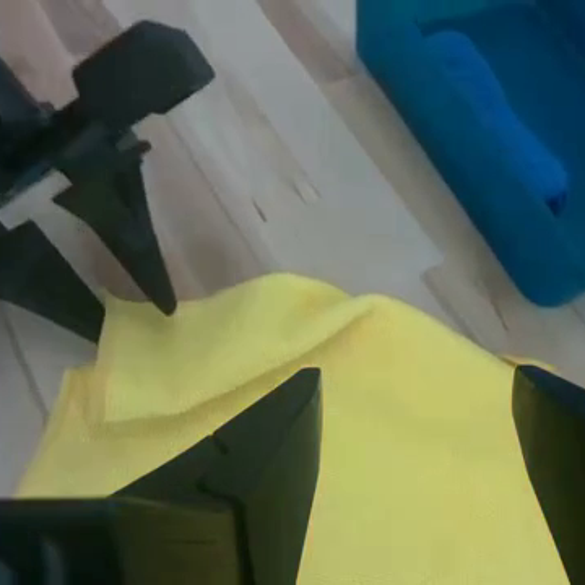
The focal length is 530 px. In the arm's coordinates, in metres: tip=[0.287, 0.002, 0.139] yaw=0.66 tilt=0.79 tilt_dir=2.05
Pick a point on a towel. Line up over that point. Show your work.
Towel: pixel (424, 509)
Spot straight below the gripper: (329, 465)
Offset right in the image ≈ 0.047 m
Offset up in the image ≈ -0.020 m
Image right, in the arm's axes = (cos(yaw), sin(yaw)) = (cos(0.66), sin(0.66)) = (0.790, 0.613)
Image up, in the arm's axes = (-sin(yaw), cos(yaw)) = (-0.613, 0.790)
Move = offset right * image right + offset up * image up = 0.047 * (0.790, 0.613) + (-0.020) * (-0.613, 0.790) = (0.049, 0.013) m
Goal = tip + move = (0.287, 0.002) + (0.049, 0.013) = (0.336, 0.015) m
Distance to move = sqrt(0.049^2 + 0.013^2) = 0.051 m
Lined up to begin with (within 0.02 m)? 0.051 >= 0.02, so no
